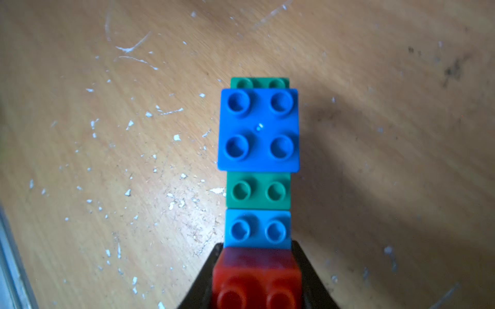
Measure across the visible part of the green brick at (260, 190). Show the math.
True size ≈ 2.9 cm
Edge pixels: (226, 190), (290, 191)
Apparent size = √((290 - 226)² + (191 - 190)²) = 64 px
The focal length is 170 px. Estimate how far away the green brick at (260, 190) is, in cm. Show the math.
Distance from the camera = focal length · true size / apparent size = 170 · 2.9 / 64 = 7.7 cm
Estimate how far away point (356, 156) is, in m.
0.149
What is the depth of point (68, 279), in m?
0.190
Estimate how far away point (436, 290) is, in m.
0.124
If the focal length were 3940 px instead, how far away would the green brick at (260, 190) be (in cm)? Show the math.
Distance from the camera = focal length · true size / apparent size = 3940 · 2.9 / 64 = 178.5 cm
